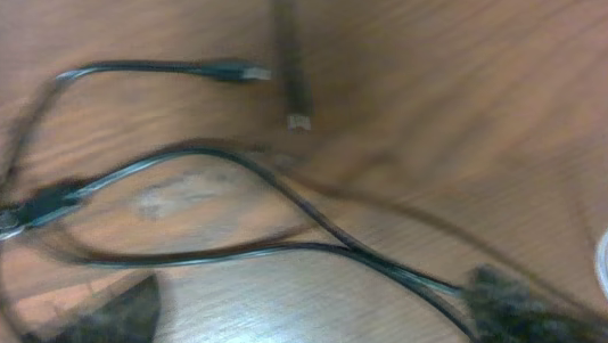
<question>What's the distance from my viewpoint to the surface at (251,14), in inches?</question>
<answer>~7.7 inches</answer>
<question>depth from camera for the surface at (276,340)
I need it in inches.</question>
<answer>~7.2 inches</answer>
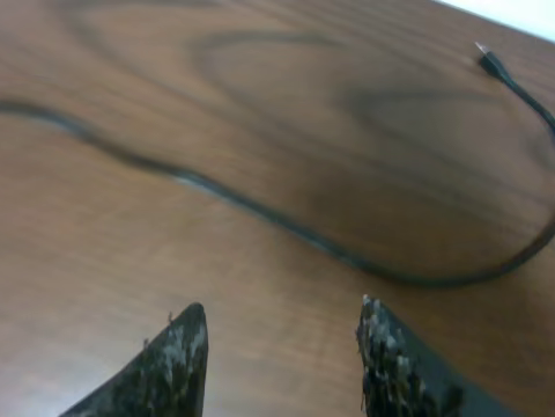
<question>What's the distance from my viewpoint to the surface at (36,172), in inches?</question>
<answer>~8.4 inches</answer>
<question>depth from camera for the surface at (257,38)
I need it in inches.</question>
<answer>~9.9 inches</answer>
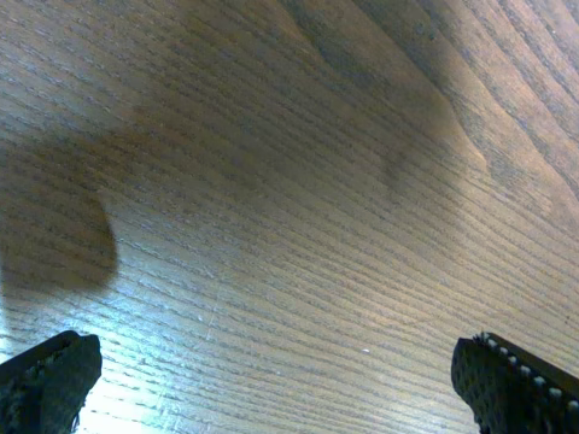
<question>What's the distance from my viewpoint to the surface at (544,258), in inches?</question>
<answer>~7.1 inches</answer>
<question>depth from camera for the surface at (309,153)
I need it in inches.</question>
<answer>~5.0 inches</answer>
